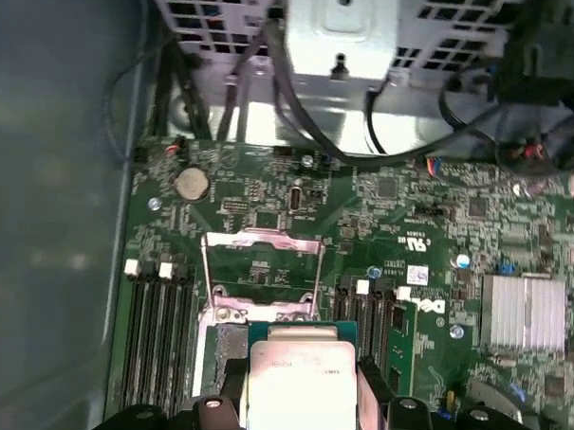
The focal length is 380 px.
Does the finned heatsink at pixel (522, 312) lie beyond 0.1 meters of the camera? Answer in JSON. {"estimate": true}
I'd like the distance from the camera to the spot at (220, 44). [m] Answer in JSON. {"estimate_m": 0.244}
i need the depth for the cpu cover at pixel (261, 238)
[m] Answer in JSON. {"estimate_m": 0.232}
